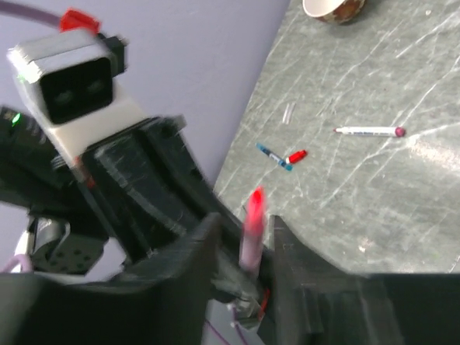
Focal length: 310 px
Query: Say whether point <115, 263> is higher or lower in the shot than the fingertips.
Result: lower
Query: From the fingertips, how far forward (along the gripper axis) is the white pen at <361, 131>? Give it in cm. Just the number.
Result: 26.8
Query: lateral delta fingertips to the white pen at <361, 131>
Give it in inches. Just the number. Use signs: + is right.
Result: +6.3
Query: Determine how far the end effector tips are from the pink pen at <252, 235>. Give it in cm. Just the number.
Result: 0.8
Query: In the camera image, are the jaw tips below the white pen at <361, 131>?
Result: yes
